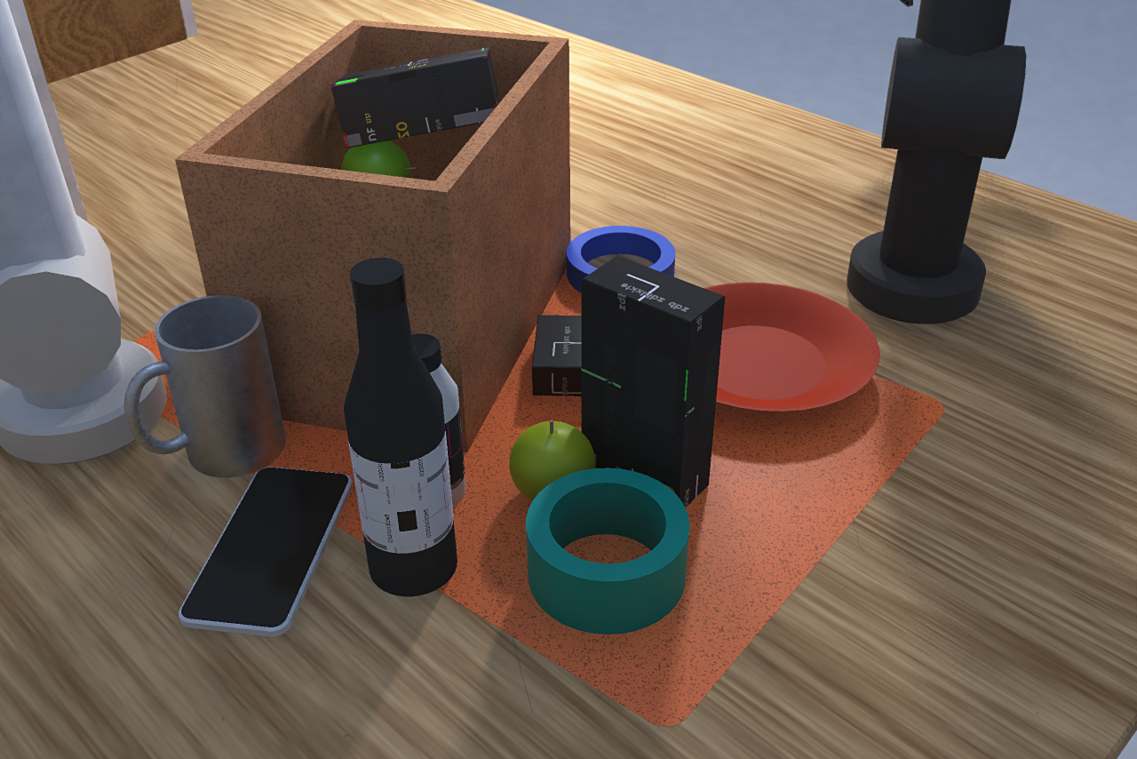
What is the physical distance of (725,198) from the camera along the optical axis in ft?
3.945

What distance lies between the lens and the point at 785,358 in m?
0.955

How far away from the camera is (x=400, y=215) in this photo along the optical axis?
75.5 cm

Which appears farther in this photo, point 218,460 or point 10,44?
point 218,460

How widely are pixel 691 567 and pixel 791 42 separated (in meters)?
3.434

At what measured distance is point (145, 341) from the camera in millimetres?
990

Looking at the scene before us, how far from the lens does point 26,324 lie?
791 mm

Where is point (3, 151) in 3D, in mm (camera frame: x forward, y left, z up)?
(738, 370, 149)

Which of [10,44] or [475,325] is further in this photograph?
[475,325]

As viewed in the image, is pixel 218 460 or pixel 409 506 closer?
pixel 409 506

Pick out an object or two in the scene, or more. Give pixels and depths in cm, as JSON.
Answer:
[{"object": "mug", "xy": [214, 387], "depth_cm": 79.4}]

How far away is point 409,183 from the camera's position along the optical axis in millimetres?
746

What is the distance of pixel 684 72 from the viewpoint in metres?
1.497

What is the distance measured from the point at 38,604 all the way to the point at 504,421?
35.4 cm

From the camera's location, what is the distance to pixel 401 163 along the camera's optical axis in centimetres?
94.1

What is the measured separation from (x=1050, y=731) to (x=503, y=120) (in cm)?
54.2

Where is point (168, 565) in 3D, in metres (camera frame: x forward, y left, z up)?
(0.770, 0.273, -0.127)

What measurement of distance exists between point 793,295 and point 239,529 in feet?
1.690
